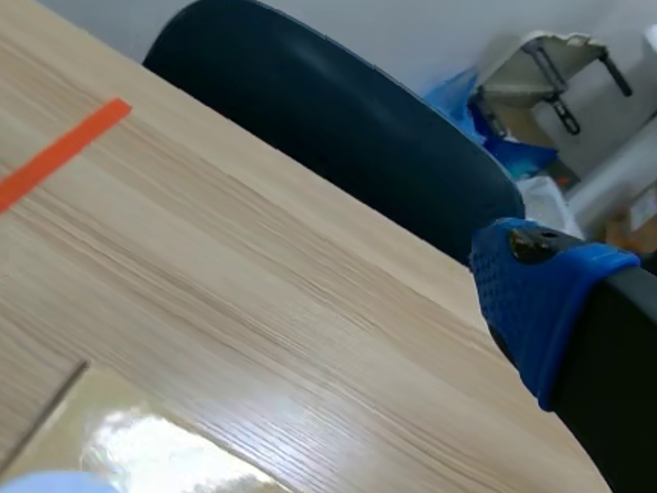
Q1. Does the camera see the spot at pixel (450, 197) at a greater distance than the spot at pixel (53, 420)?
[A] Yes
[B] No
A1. A

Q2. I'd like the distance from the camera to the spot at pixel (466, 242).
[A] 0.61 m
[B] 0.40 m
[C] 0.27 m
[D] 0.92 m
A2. A

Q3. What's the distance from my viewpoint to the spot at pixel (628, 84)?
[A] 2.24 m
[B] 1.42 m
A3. A

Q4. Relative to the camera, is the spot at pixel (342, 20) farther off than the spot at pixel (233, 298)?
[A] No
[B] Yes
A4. B

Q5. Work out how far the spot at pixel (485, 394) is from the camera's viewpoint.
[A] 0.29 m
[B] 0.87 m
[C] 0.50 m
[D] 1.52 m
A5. C

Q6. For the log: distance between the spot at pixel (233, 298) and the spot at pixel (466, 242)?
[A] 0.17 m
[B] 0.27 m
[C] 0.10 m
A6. B

